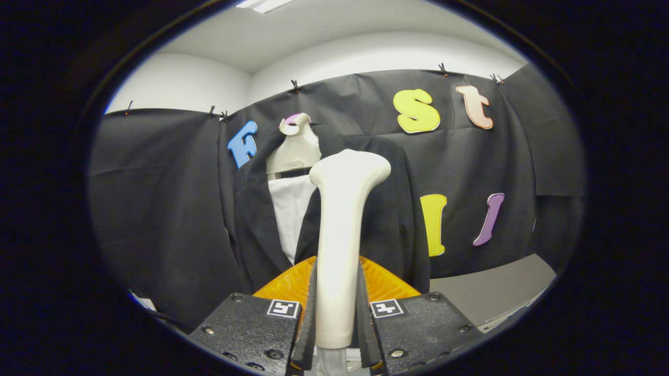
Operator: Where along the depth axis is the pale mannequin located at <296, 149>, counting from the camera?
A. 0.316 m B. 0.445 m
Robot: A
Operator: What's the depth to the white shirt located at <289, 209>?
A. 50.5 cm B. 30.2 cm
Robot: B
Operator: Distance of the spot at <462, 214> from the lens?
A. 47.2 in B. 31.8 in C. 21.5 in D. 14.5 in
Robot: C
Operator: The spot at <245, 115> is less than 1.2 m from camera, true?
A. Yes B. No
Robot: A
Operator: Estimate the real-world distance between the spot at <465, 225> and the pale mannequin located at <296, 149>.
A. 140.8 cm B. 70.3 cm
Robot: B
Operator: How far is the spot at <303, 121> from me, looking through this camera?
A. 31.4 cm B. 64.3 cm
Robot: A
